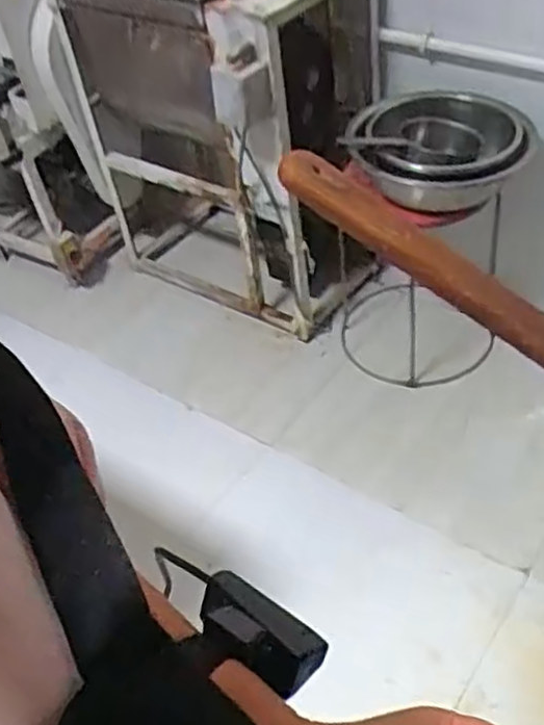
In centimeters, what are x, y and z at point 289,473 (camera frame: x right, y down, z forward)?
(3.8, 23.5, 159.3)

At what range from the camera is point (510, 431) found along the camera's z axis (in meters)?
1.650

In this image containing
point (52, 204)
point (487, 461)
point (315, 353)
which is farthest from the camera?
point (52, 204)

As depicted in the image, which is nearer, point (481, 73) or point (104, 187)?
point (481, 73)

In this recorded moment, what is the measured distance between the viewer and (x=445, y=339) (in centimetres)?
168.0

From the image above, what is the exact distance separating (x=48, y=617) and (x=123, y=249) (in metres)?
1.994

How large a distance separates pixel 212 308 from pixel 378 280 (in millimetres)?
468

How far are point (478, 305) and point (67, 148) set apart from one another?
1.748 m

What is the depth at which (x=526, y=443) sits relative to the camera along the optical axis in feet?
5.358

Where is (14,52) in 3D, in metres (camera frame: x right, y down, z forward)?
(-0.581, -0.698, 1.767)

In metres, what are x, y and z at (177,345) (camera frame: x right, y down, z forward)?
(-0.269, -0.046, 2.186)

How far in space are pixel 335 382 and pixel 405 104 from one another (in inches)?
26.71

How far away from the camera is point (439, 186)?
4.436ft

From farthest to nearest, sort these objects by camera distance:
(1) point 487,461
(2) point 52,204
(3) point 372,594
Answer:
(2) point 52,204 → (1) point 487,461 → (3) point 372,594

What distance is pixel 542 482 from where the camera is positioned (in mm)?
1630

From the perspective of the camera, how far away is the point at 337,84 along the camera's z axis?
5.480 ft

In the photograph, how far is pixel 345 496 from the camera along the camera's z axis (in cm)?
154.0

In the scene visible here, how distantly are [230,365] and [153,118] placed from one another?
2.263ft

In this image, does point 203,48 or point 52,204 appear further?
point 52,204

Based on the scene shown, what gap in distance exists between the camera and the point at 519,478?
166.5cm

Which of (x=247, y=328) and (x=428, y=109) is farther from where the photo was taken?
(x=247, y=328)

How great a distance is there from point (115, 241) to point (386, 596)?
1.258 metres

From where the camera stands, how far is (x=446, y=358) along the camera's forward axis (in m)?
1.685
